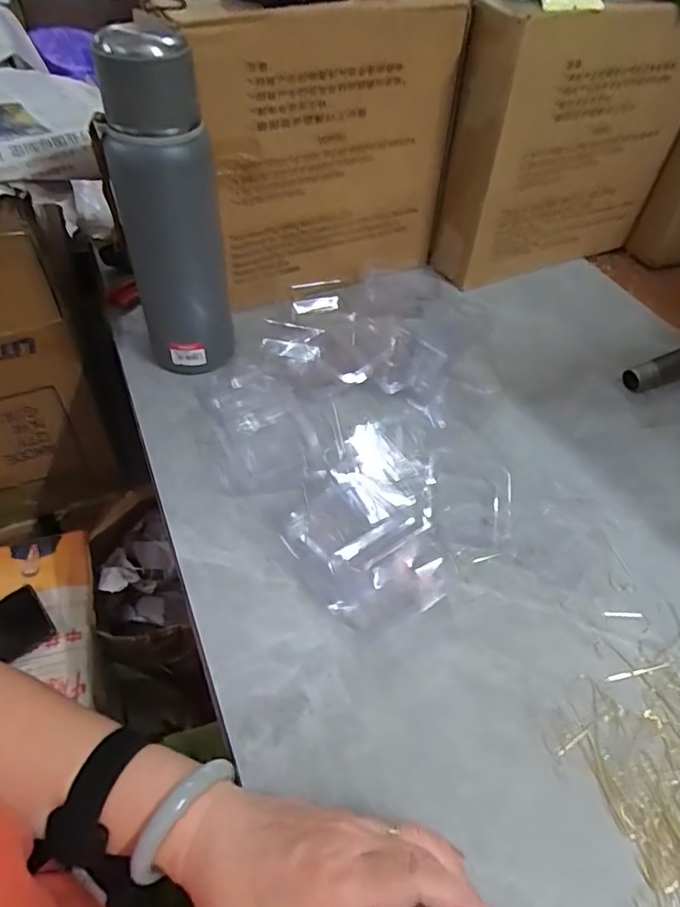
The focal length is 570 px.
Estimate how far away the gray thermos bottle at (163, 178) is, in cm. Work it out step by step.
Opposite edges: (129, 24), (203, 372)
Actual span ≈ 29.3 cm
Span in pixels = √((203 − 129)² + (372 − 24)²) = 356 px
Depth = focal length × actual span / span in pixels = 570 × 29.3 / 356 = 46.9 cm
